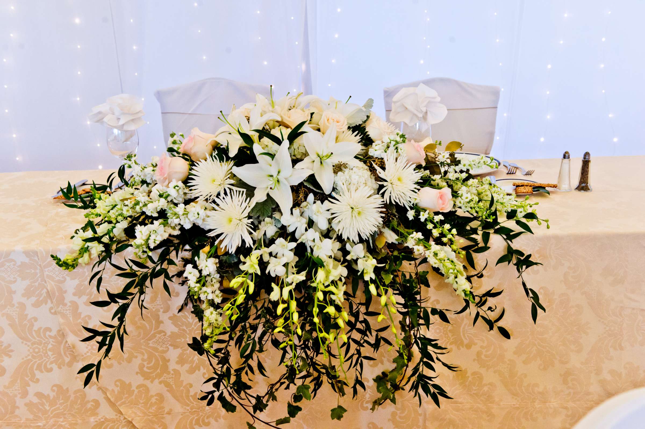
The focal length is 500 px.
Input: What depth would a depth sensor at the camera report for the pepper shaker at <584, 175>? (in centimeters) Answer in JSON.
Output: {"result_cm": 147}
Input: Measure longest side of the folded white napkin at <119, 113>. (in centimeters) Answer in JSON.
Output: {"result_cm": 17}
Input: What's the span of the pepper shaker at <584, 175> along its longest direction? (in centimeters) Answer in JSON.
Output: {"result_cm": 12}
